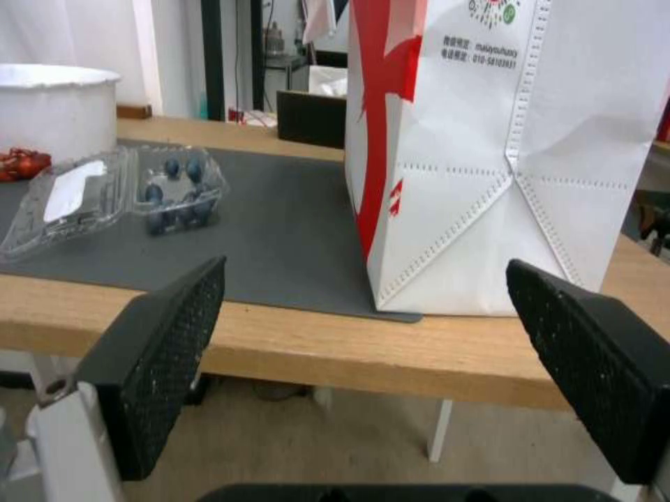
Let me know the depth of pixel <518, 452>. It's about 115.9 centimetres away.
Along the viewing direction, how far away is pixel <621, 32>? 21.3 centimetres or so.
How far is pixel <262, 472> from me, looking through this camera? The camera is 102.6 centimetres from pixel <262, 472>.
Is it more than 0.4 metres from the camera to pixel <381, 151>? no
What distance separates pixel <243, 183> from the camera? Its depth is about 50.4 centimetres.
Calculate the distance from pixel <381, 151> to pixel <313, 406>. I get 108.2 centimetres.
